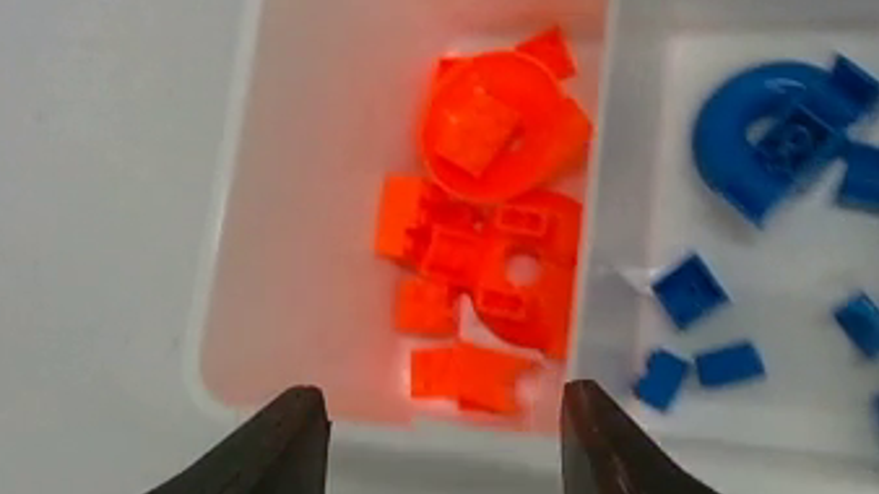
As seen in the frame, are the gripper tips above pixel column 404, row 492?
yes
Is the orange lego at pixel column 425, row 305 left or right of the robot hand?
left
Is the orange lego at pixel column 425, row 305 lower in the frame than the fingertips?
no
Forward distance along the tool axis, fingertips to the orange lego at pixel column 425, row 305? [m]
0.111 meters
